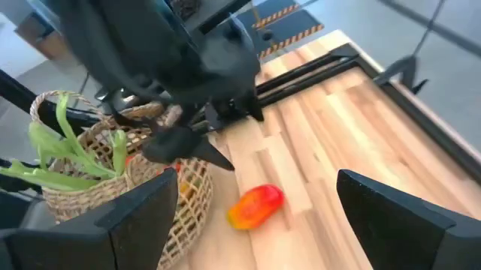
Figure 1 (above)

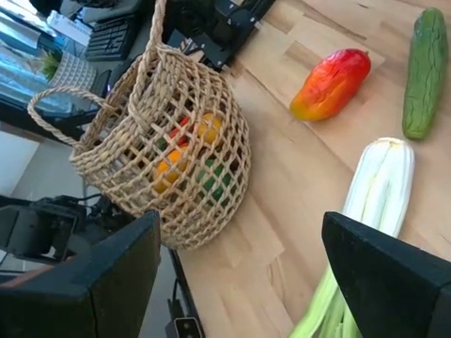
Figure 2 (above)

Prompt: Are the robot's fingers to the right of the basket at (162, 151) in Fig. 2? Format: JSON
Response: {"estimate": true}

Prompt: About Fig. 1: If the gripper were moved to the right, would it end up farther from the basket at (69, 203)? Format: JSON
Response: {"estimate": true}

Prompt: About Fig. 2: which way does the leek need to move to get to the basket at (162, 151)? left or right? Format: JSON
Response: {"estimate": "left"}

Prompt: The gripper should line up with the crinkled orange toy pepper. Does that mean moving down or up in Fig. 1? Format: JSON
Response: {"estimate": "down"}

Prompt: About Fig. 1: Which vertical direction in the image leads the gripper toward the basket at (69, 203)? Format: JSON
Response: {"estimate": "down"}

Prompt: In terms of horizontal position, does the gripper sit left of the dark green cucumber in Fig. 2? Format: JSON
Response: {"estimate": true}

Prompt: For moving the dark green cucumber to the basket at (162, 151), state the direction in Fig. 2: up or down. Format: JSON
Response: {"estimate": "down"}

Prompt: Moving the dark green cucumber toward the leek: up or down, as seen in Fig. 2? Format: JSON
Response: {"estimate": "down"}

